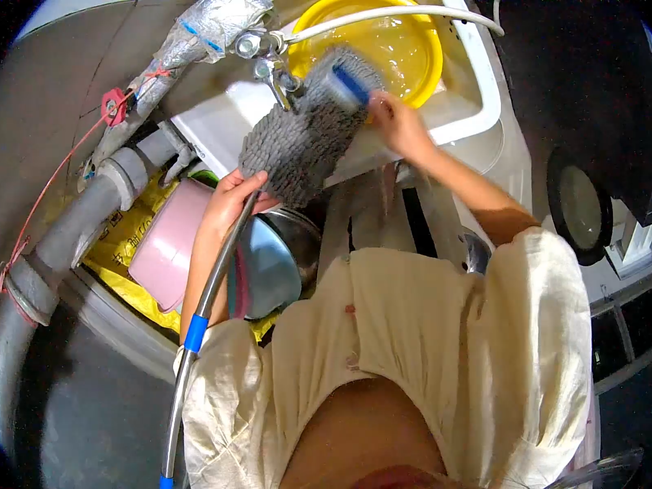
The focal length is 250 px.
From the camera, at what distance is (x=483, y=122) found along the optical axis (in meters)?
0.340

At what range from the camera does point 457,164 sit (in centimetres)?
31.4

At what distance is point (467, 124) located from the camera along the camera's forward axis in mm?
349

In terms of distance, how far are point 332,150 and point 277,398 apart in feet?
1.215

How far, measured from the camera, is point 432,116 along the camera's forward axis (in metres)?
0.487

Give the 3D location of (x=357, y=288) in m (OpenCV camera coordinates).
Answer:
(0.034, 0.048, 0.270)

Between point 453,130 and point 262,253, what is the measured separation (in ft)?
1.632

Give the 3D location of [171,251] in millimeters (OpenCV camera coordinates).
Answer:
(-324, 11, 453)

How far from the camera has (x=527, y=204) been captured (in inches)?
42.59

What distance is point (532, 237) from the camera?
0.194 metres

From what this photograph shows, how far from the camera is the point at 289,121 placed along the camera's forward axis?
369 mm

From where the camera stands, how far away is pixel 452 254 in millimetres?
508

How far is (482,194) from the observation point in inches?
11.74

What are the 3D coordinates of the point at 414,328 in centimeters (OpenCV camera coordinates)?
(8.3, 7.9, 21.6)
